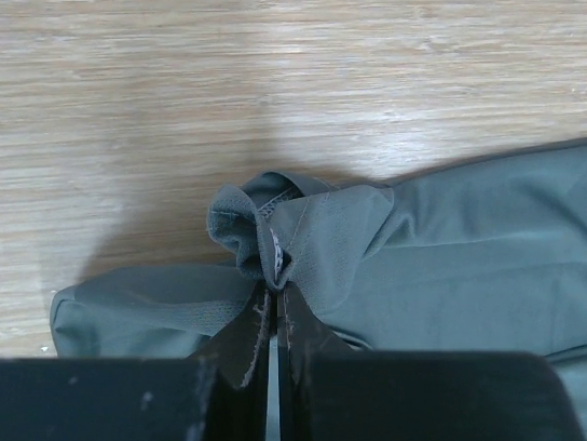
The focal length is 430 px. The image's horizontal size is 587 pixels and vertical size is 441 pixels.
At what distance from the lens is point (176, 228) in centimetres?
23.3

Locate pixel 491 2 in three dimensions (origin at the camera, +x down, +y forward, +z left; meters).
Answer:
(-0.114, 0.226, -0.104)

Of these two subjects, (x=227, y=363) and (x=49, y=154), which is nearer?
(x=227, y=363)

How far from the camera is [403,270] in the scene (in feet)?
0.85

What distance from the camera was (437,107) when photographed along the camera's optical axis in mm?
236

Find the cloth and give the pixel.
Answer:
(275, 249)

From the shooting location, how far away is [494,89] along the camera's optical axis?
0.781ft

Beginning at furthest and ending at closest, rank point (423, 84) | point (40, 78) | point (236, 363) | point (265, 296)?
point (423, 84)
point (40, 78)
point (265, 296)
point (236, 363)

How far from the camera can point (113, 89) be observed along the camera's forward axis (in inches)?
8.24

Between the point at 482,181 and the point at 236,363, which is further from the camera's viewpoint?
the point at 482,181

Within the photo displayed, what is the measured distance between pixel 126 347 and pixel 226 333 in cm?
17.4

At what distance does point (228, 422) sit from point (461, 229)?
23.3cm

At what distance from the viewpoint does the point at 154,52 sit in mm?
208

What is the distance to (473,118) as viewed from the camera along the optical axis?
0.24 meters

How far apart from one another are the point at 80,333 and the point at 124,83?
0.14 meters

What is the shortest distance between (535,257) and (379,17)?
0.581 feet

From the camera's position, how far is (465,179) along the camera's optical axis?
0.812 ft

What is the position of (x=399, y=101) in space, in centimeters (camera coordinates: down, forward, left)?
(-6.4, 23.2, -5.7)
